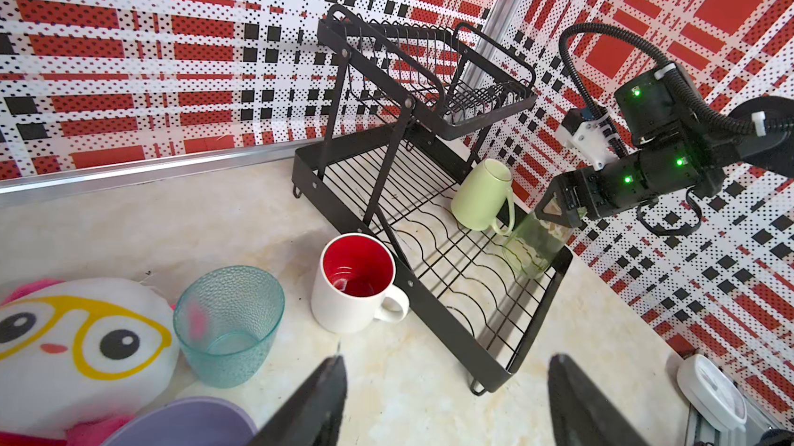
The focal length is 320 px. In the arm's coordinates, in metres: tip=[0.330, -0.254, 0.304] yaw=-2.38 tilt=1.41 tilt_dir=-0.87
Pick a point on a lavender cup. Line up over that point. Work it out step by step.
Lavender cup: at (175, 437)
Spot straight below the gripper: below the image
Gap right in the image ≈ -0.110 m
Gap up in the image ≈ 0.029 m
Image right, in the arm's axes = (cos(yaw), sin(yaw)) = (cos(-2.38), sin(-2.38)) = (-0.724, -0.690)
Image up, in the arm's axes = (-sin(yaw), cos(yaw)) = (0.690, -0.724)
Move = gap right × image right + gap up × image up = -0.110 × (-0.724, -0.690) + 0.029 × (0.690, -0.724) = (0.100, 0.055) m
Target = tip + move = (0.330, -0.254) + (0.100, 0.055) = (0.430, -0.199) m
Distance to move = √(0.100² + 0.055²) = 0.114 m
Lined up before moving (within 0.02 m)? 0.114 ≥ 0.02, so no
